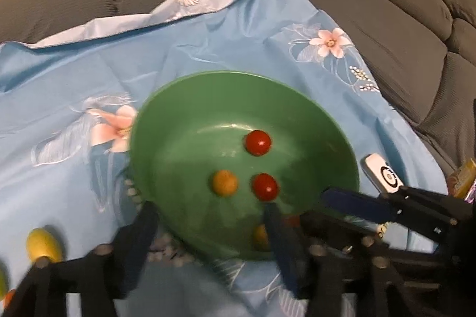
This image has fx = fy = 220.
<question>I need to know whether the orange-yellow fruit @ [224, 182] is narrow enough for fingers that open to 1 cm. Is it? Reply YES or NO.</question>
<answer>NO</answer>
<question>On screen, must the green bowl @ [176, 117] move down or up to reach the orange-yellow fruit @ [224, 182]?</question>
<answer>Down</answer>
